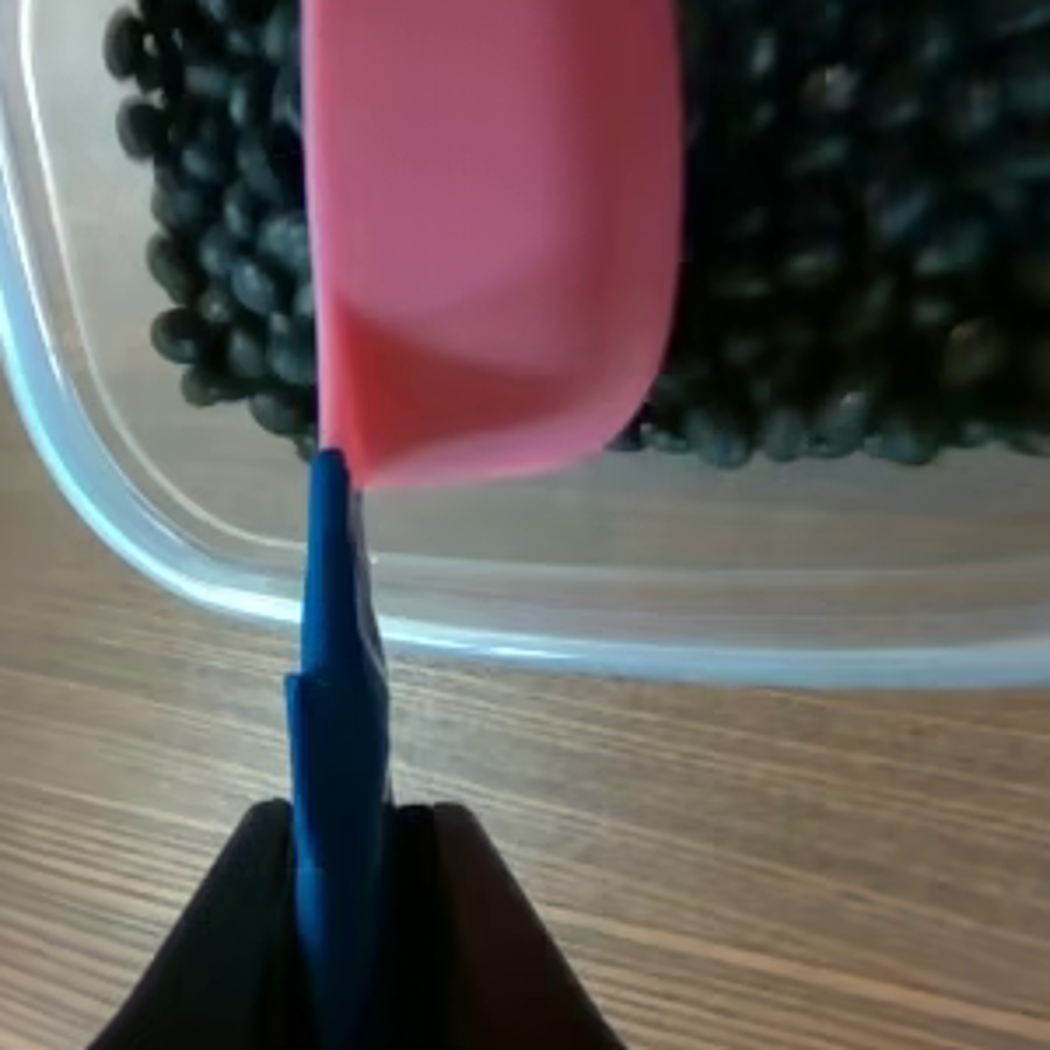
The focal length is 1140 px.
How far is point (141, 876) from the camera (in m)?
0.31
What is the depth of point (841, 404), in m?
0.14
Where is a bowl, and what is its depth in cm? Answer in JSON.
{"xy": [810, 617], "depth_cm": 12.0}
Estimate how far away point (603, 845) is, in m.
0.23
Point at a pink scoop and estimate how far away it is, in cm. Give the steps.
Position in the image: (491, 64)
Edges: (309, 155), (680, 155)
Span in the image = 680 - 309 = 371 px
Physical span ≈ 4.2 cm
Depth = focal length · physical span / span in the image = 1140 · 4.2 / 371 = 12.9 cm
